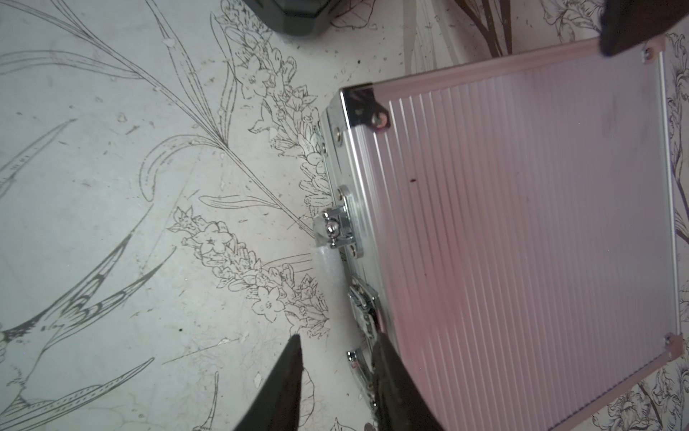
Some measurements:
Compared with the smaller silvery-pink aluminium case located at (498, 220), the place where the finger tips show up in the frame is lower.
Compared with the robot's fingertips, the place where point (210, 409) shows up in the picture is lower.
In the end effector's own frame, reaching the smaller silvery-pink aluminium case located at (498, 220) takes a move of 8.1 cm to the right, 2.9 cm up and 4.7 cm forward.
